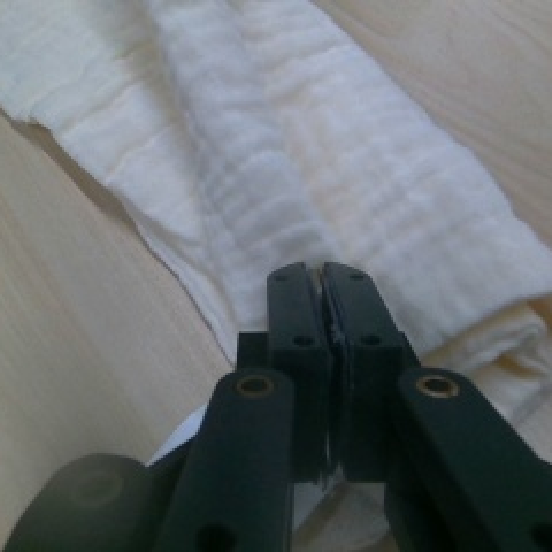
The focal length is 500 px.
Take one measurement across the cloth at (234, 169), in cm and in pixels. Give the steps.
True span ≈ 7.8 cm
Opposite edges: (155, 251), (355, 45)
Span in pixels = √((355 − 155)² + (251 − 45)²) = 287 px
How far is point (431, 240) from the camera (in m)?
0.096
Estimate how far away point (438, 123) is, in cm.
13.8
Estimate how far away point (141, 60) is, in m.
0.160
